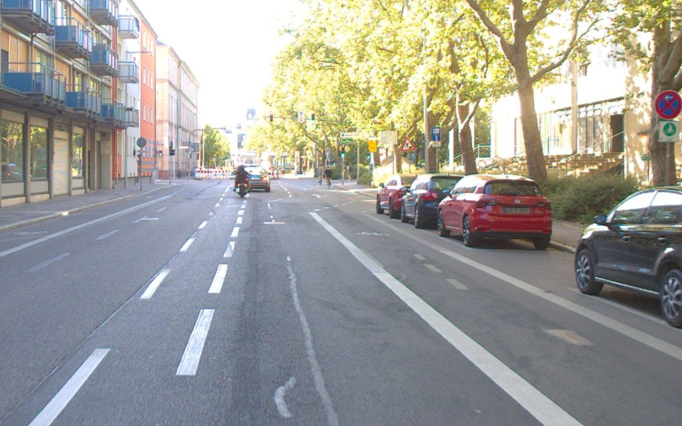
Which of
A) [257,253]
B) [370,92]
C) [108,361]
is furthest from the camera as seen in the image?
[370,92]

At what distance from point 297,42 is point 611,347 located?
55.1m

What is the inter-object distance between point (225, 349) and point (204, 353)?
0.34m

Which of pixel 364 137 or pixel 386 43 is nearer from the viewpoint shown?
pixel 386 43

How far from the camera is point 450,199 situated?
21.0m

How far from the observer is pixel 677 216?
32.6 ft

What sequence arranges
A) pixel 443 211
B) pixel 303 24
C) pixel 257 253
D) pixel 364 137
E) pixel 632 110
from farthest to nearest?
pixel 364 137 → pixel 303 24 → pixel 443 211 → pixel 632 110 → pixel 257 253

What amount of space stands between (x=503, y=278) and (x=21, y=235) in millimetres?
12816

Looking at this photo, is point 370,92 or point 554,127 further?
point 554,127

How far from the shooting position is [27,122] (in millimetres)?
33293

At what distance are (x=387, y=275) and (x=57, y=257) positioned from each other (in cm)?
623

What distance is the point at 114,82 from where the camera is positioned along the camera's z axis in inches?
2106

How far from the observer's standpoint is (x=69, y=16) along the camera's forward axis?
41001 mm

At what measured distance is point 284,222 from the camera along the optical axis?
2532cm

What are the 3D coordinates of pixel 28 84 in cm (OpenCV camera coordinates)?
(-1087, -424, 2968)

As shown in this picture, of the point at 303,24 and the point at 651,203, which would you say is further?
the point at 303,24

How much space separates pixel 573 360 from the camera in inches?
300

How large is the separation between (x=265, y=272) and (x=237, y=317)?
4.17 metres

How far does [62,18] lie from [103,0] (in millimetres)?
6137

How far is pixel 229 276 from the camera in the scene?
12.6m

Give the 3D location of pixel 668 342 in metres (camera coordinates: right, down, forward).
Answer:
(3.06, 1.15, 8.51)

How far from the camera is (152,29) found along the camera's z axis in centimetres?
7083

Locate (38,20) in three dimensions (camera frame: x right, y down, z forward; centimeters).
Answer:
(-1093, -661, 3077)
